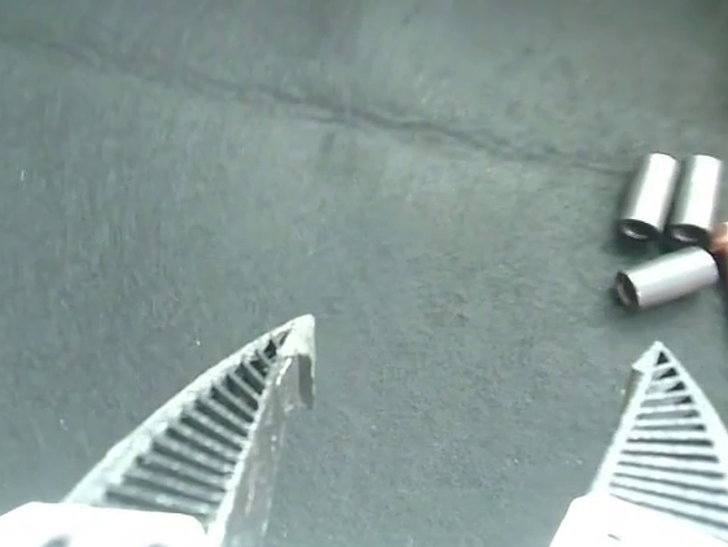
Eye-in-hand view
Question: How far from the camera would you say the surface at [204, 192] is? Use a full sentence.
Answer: The surface at [204, 192] sits 0.29 meters from the camera.

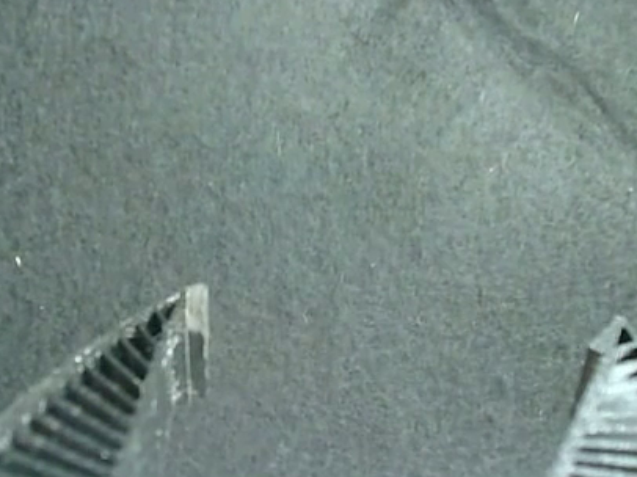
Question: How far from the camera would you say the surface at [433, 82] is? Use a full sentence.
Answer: The surface at [433, 82] sits 0.18 meters from the camera.

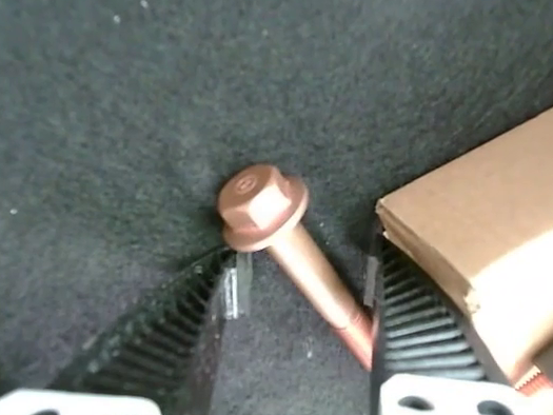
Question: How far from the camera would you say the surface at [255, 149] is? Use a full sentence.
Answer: The surface at [255, 149] sits 0.12 meters from the camera.

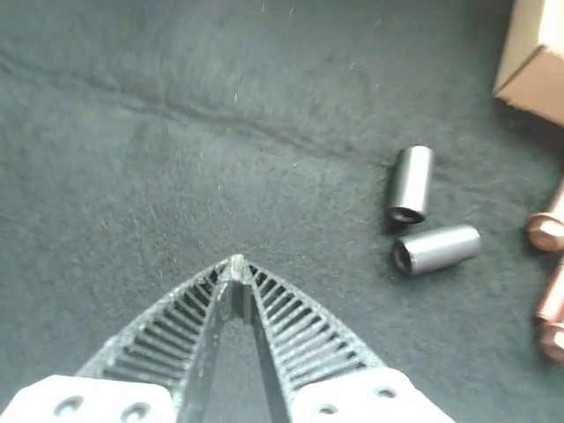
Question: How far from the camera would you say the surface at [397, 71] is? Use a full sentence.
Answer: The surface at [397, 71] sits 0.23 meters from the camera.

